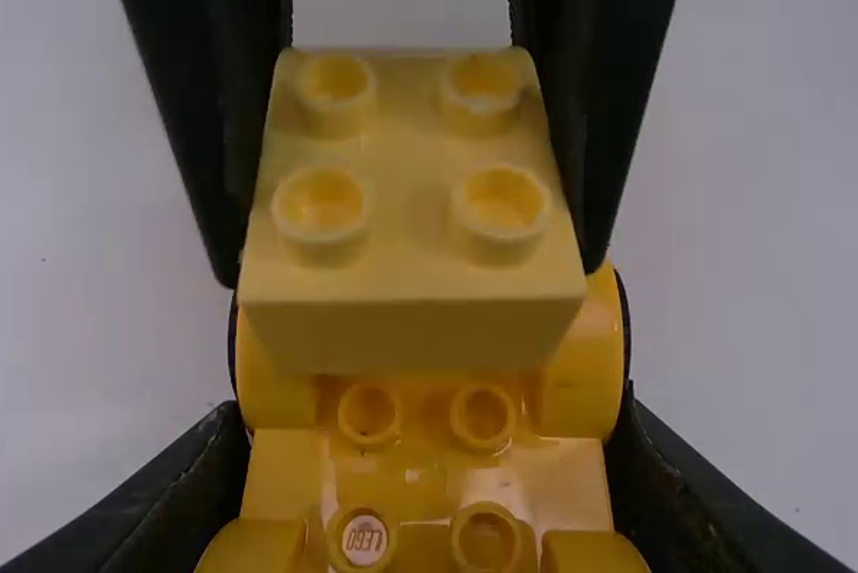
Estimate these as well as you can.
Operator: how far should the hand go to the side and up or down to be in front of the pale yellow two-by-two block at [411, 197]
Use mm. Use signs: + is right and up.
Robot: 0, 49
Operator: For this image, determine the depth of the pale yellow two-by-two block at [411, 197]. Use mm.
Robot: 62
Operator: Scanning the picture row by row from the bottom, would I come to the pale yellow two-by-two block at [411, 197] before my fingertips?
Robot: no
